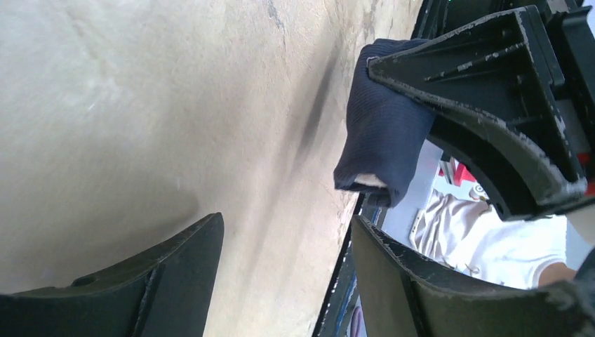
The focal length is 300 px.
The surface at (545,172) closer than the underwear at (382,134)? Yes
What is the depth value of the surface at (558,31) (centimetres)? 14.8 cm
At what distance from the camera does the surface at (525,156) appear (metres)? 0.141 m
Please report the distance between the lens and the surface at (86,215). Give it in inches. 4.3 in
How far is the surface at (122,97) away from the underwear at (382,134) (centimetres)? 12.6 cm
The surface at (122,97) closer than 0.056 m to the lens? No
